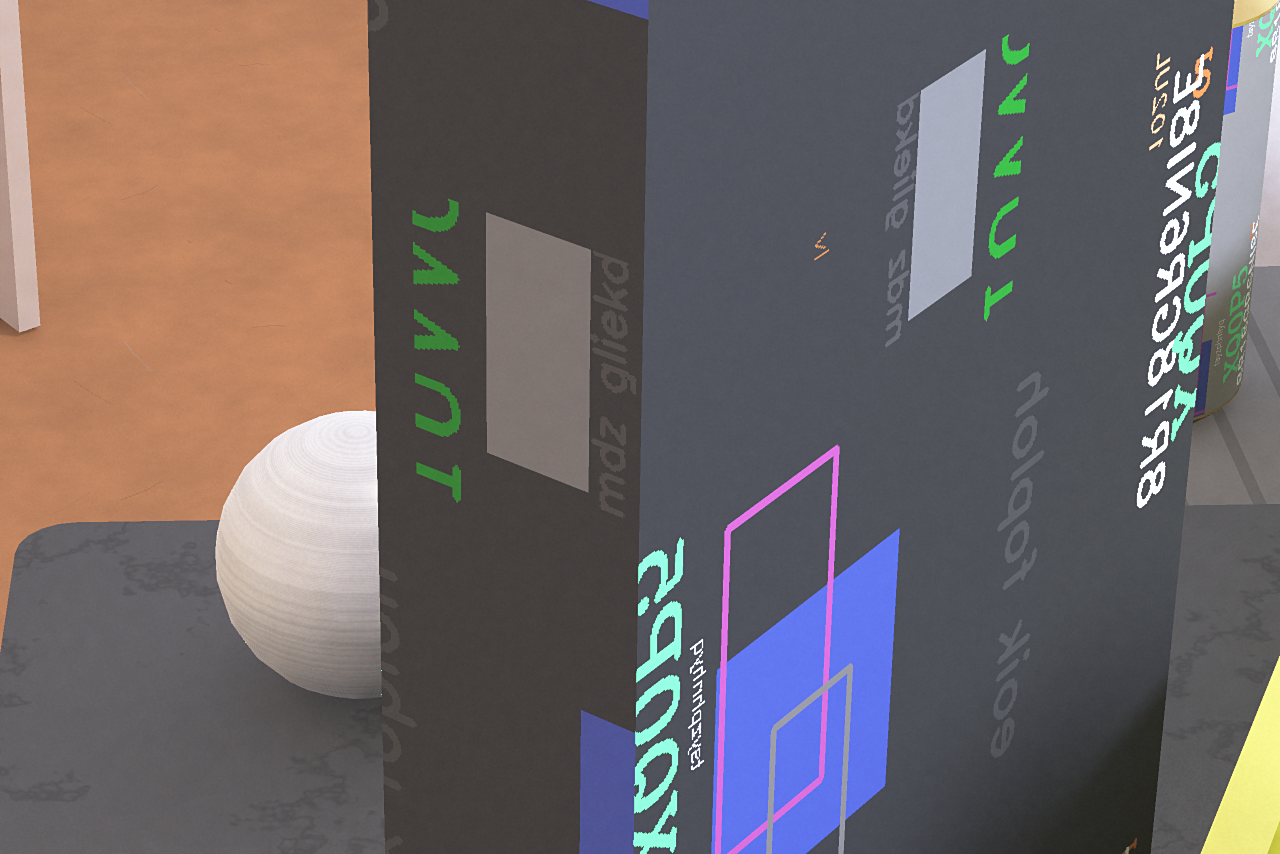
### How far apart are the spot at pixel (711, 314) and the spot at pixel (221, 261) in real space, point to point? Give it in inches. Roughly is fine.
71 in.

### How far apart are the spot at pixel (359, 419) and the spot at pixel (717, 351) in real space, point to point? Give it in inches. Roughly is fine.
11 in.

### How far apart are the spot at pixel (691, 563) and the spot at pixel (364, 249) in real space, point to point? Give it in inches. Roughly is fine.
70 in.

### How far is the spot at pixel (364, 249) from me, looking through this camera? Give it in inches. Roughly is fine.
96 in.

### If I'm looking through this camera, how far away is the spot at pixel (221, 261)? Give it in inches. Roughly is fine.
95 in.

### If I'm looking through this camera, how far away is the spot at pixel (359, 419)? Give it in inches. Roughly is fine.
37 in.

